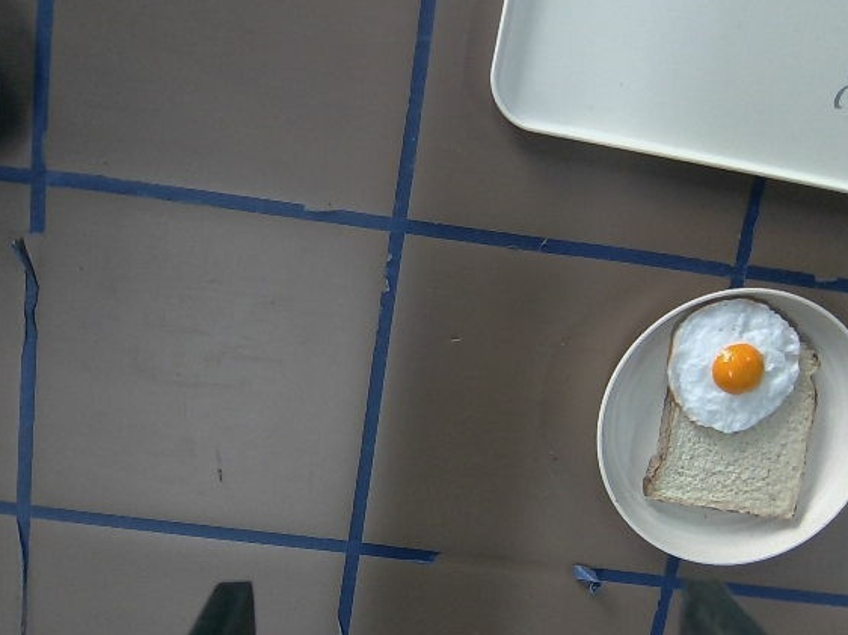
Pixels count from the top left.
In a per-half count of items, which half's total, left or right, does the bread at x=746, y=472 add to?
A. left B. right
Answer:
B.
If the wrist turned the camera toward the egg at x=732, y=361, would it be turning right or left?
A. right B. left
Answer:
A.
